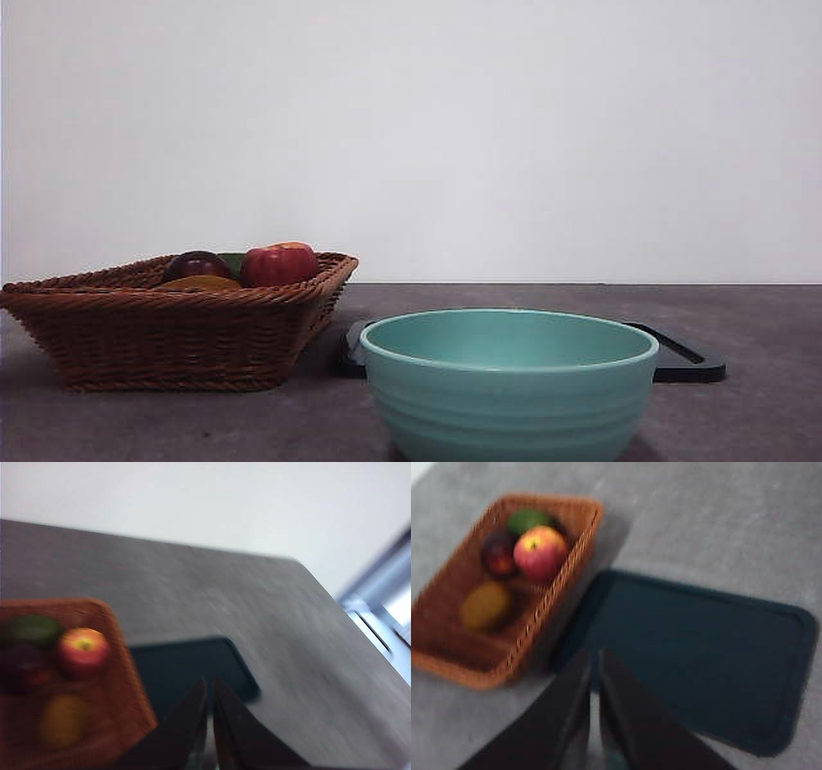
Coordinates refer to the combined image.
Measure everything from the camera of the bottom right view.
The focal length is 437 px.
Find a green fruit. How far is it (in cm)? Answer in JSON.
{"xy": [529, 519], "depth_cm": 61.1}
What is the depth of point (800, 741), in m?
0.39
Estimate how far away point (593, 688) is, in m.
0.48
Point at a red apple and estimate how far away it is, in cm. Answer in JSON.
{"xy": [538, 550], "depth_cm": 55.0}
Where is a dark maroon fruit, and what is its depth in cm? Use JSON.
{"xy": [498, 554], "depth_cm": 59.0}
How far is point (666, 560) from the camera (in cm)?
57.4
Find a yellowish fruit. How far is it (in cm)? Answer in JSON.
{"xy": [485, 605], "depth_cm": 55.8}
